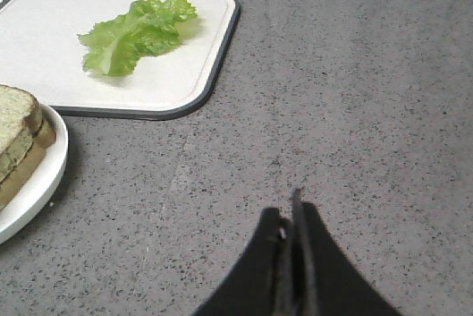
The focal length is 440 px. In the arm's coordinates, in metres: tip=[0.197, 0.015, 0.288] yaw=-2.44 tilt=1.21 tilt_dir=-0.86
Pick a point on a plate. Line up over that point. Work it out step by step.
Plate: at (37, 192)
Spot straight below the gripper: below the picture
Gap right in the picture ≈ -0.209 m
Gap up in the picture ≈ 0.163 m
Picture right, in the arm's axes = (cos(yaw), sin(yaw)) = (cos(-2.44), sin(-2.44)) = (-0.764, -0.645)
Picture up, in the arm's axes = (-sin(yaw), cos(yaw)) = (0.645, -0.764)
Move = gap right × picture right + gap up × picture up = -0.209 × (-0.764, -0.645) + 0.163 × (0.645, -0.764) = (0.265, 0.010) m
Target = tip + move = (0.197, 0.015) + (0.265, 0.010) = (0.462, 0.025) m
Length of the move = √(0.265² + 0.010²) = 0.265 m
Lined up before the move (within 0.02 m)? 0.265 ≥ 0.02, so no
